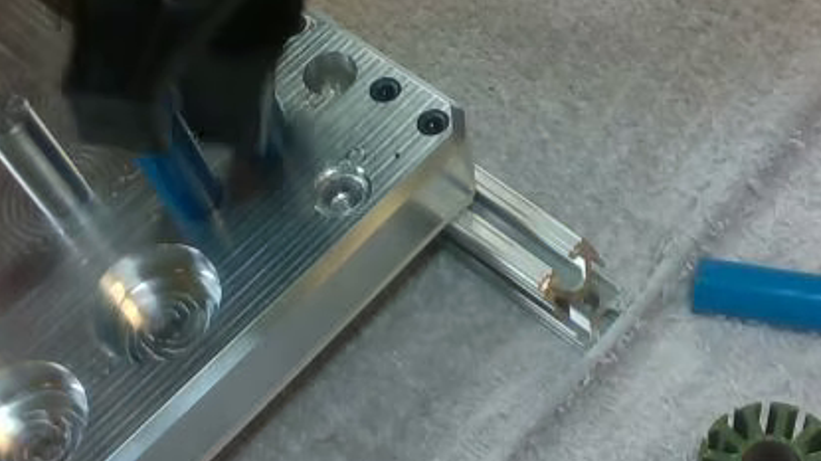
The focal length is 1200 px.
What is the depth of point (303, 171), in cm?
38.3
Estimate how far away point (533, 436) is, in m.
0.390
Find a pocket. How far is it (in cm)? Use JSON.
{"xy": [161, 295], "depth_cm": 36.8}
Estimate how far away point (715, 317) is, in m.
0.403
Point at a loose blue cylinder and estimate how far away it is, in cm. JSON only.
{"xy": [794, 299], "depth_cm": 38.8}
